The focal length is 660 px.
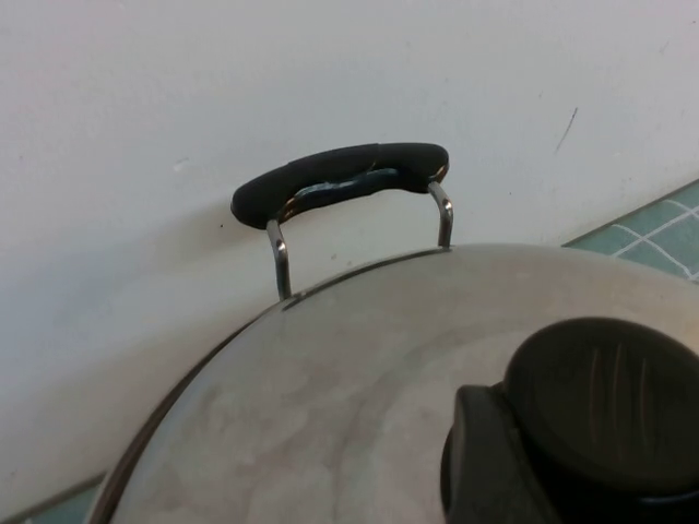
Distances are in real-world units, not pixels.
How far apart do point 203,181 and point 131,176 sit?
0.029 metres

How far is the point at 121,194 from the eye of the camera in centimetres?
26.2

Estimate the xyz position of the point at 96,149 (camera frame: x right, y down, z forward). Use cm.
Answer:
(-9.2, -4.5, 24.7)

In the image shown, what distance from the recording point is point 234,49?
9.88 inches

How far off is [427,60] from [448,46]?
11 mm

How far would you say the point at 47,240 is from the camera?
0.260 m

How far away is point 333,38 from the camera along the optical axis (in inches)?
10.51

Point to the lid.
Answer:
(360,382)

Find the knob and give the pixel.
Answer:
[606, 405]

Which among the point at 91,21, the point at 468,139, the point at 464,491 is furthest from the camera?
the point at 468,139

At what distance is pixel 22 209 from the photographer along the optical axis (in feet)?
0.812

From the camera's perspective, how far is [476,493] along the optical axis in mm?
78

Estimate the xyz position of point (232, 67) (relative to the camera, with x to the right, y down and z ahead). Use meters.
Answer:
(-0.043, -0.078, 0.253)

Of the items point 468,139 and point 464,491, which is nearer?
point 464,491

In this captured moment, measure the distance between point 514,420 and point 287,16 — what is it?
200 millimetres

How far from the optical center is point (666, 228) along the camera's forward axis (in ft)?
1.519

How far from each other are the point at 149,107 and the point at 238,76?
3.6 centimetres

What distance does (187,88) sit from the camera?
0.250 meters

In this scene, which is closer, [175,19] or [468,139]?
[175,19]
